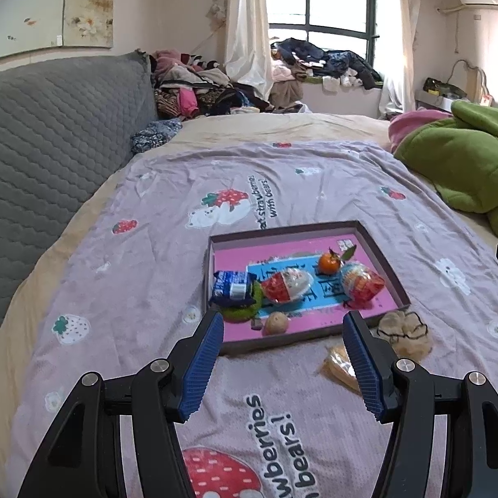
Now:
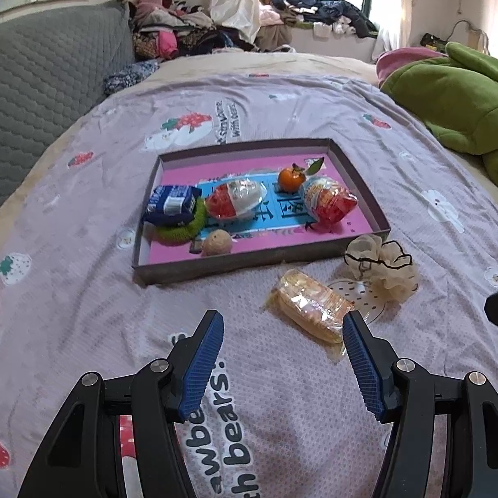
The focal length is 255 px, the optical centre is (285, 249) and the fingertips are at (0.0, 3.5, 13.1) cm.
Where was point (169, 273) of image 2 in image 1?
[238, 348]
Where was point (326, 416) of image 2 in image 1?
[370, 446]
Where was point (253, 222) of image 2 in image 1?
[301, 303]
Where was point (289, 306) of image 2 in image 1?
[338, 369]
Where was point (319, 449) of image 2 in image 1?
[365, 469]
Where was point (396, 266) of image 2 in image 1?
[416, 336]
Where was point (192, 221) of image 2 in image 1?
[253, 304]
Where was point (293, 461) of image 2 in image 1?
[346, 479]
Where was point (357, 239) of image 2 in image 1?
[386, 316]
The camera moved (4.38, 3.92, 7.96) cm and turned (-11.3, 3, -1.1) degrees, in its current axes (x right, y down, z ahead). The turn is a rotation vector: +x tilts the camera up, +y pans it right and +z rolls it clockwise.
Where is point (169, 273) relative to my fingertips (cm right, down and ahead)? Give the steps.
Same point in image 1: (238, 348)
Lens distortion: too large to triangulate
Depth by eye ≈ 25.1 cm
Right of the camera ≈ -12.4 cm
Down from the camera ≈ 2.6 cm
From the fingertips = (right, down, depth) − fingertips = (-12.4, 2.6, 25.1) − (0.0, 3.5, 13.1) = (-12.4, -0.9, 12.0) cm
Between the fingers? no
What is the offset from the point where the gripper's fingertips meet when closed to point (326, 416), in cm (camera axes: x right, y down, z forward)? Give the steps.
Same point in image 1: (370, 446)
Lens distortion: too large to triangulate
Depth by eye ≈ 17.4 cm
Right of the camera ≈ 3.4 cm
Down from the camera ≈ 13.6 cm
From the fingertips = (right, down, depth) − fingertips = (3.4, 13.6, 17.4) − (0.0, 3.5, 13.1) = (3.4, 10.1, 4.3) cm
Between the fingers? no
